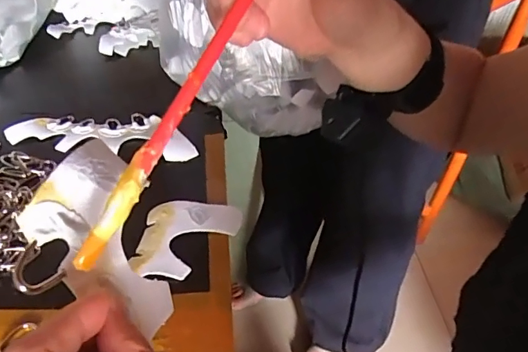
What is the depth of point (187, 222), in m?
0.438
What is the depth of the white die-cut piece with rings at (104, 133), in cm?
57.0
